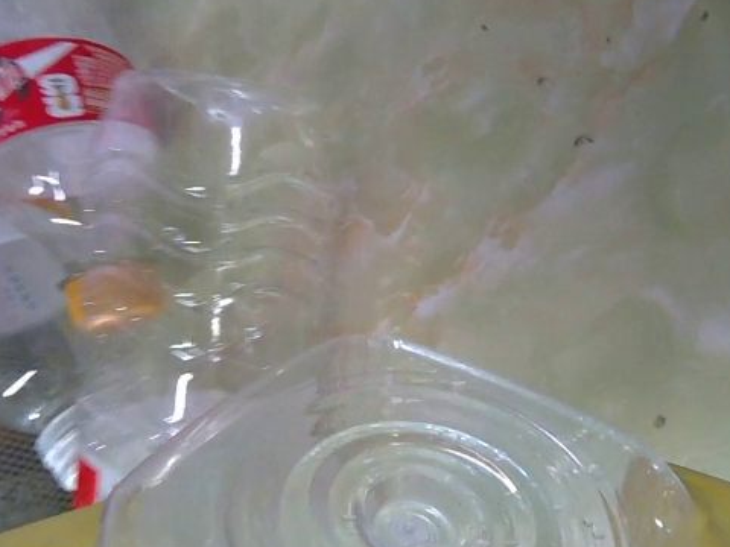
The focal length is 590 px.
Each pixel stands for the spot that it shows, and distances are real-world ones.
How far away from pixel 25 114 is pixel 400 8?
12.2 cm

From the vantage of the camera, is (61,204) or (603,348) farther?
(61,204)

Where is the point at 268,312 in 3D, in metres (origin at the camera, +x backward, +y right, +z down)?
(-0.203, -0.033, 0.013)

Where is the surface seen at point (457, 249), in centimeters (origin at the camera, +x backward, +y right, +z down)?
(-16.7, 2.6, -0.7)

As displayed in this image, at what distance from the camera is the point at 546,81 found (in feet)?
0.487

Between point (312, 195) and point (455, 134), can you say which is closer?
point (455, 134)

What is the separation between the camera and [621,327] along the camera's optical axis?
5.63 inches

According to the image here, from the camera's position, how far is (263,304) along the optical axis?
204 millimetres

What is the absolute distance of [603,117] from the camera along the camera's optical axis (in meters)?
0.141

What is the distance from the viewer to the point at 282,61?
199 millimetres

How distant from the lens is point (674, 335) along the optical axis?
13.6cm

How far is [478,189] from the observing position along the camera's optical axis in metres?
0.162

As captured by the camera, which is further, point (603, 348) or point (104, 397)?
point (104, 397)

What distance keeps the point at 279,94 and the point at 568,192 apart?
103mm

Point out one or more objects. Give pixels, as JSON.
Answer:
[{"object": "clear bottle", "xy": [403, 517]}]

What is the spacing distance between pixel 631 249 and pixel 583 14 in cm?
5.9

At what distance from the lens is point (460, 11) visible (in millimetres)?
161

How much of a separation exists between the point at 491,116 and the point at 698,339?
76 millimetres
